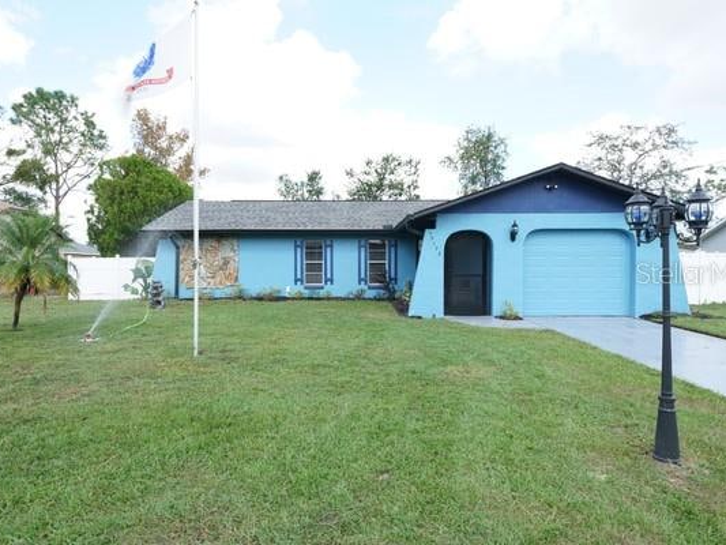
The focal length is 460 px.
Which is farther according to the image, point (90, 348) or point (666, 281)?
point (90, 348)

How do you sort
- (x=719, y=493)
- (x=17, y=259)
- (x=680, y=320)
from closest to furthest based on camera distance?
(x=719, y=493), (x=17, y=259), (x=680, y=320)

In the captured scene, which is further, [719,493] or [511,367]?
[511,367]

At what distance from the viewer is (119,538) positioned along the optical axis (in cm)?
231

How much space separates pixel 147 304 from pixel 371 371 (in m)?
9.94

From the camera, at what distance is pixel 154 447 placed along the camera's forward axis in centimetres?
338

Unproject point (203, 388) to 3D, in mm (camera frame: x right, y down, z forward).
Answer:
(-1701, 1242, 4879)

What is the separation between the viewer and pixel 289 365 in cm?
593

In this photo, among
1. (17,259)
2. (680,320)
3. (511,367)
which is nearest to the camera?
(511,367)

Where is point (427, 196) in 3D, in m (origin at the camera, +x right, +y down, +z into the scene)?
(4.75, -5.62, 34.30)

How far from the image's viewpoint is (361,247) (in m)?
15.3

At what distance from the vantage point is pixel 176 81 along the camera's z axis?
5964 millimetres

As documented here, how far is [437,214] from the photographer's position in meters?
10.8

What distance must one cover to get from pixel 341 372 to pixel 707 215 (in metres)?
3.91

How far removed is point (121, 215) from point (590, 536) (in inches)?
920

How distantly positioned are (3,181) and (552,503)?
37.6 metres

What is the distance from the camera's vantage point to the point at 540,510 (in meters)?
2.62

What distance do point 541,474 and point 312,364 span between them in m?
3.48

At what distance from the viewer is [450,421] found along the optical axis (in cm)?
399

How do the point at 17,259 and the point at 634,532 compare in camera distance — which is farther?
the point at 17,259

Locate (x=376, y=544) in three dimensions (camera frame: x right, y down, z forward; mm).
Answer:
(67, 1361, 2306)

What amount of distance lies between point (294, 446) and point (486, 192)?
8.71 m

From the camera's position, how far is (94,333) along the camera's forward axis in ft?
27.3
